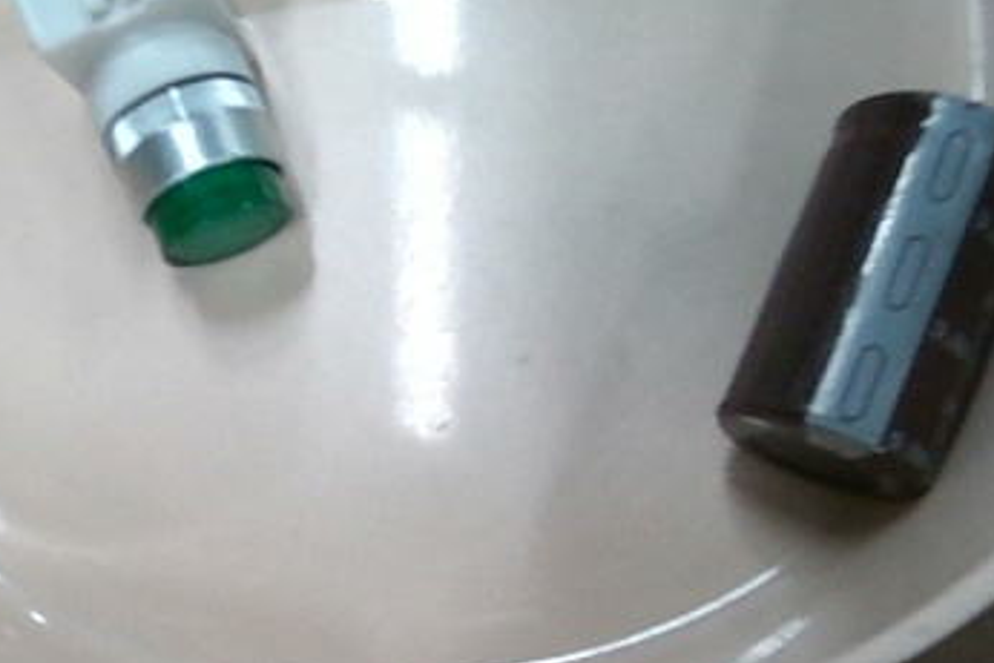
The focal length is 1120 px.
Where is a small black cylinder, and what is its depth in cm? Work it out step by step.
Position in the image: (863, 363)
Edge pixels: (816, 475), (970, 101)
Span in pixels = sqrt((970 - 816)**2 + (475 - 101)**2) = 404 px
True span ~ 6.0 cm
Depth = focal length * true span / span in pixels = 1120 * 6.0 / 404 = 16.6 cm
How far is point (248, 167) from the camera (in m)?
0.19
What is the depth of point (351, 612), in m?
0.19
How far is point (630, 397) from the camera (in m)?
0.19
